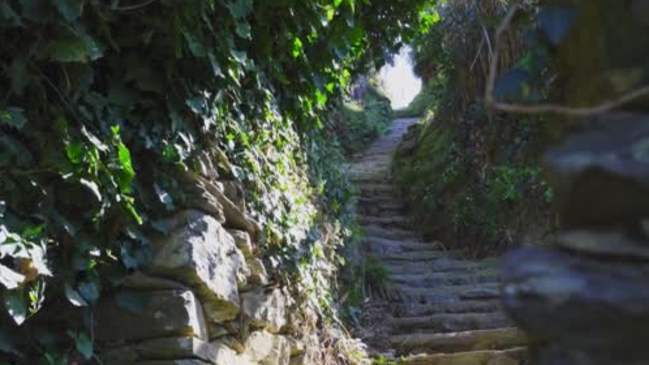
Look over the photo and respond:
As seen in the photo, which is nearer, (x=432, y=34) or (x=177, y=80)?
(x=177, y=80)

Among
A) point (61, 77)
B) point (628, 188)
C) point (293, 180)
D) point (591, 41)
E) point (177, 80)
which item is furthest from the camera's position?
point (293, 180)

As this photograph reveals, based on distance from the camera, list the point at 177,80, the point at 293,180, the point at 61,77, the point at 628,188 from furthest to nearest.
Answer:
1. the point at 293,180
2. the point at 177,80
3. the point at 61,77
4. the point at 628,188

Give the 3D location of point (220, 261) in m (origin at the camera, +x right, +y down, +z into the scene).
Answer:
(-0.40, 0.30, 3.07)

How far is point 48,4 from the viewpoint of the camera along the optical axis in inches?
96.2

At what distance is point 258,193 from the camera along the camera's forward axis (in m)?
3.59

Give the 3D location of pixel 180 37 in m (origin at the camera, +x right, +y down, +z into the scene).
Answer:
(-0.52, -0.53, 2.93)

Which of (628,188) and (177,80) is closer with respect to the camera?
(628,188)

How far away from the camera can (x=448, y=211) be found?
7.56 meters

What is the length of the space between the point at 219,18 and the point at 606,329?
103 inches

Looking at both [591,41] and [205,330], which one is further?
[205,330]

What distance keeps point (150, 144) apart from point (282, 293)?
1.15 m

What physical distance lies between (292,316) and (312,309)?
256 mm

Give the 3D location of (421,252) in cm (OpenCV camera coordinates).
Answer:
(86, 62, 708)

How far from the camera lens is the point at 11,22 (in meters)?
2.36

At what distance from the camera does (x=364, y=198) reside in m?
8.42

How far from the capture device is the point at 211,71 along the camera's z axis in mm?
3179

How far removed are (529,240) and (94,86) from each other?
14.7 ft

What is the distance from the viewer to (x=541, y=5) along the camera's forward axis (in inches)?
56.9

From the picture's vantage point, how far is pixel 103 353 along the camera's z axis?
2748mm

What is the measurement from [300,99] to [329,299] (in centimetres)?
111

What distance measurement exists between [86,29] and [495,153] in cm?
518

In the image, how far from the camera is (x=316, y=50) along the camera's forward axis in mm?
4165
